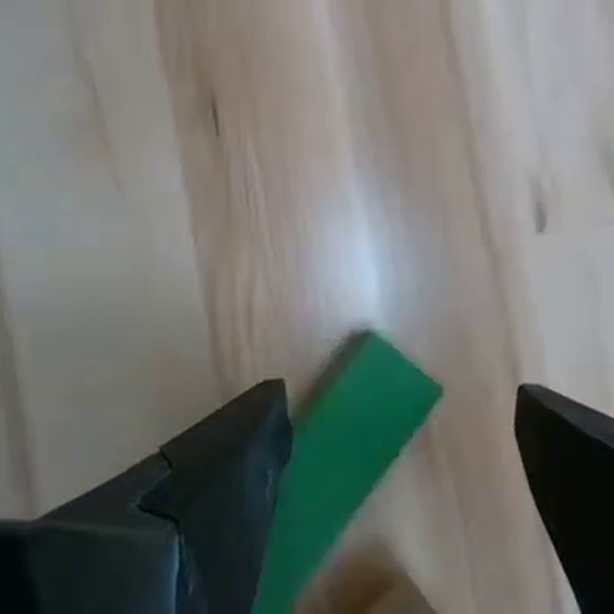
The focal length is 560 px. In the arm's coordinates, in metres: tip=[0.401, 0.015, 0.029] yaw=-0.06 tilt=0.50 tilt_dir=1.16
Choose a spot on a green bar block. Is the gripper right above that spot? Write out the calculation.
Green bar block: at (372, 403)
Going straight down, the gripper lands at: (383, 397)
Offset right in the picture ≈ -0.003 m
Offset up in the picture ≈ -0.001 m
Picture right, in the arm's axes = (cos(yaw), sin(yaw)) = (cos(-0.06), sin(-0.06)) = (0.998, -0.060)
Picture up, in the arm's axes = (-sin(yaw), cos(yaw)) = (0.060, 0.998)
Move = offset right · picture right + offset up · picture up = -0.003 · (0.998, -0.060) + (-0.001) · (0.060, 0.998) = (-0.003, -0.001) m
Target = tip + move = (0.401, 0.015) + (-0.003, -0.001) = (0.398, 0.014) m
Length of the move = √((-0.003)² + (-0.001)²) = 0.003 m
Lined up (within 0.02 m)? 0.003 < 0.02, so yes
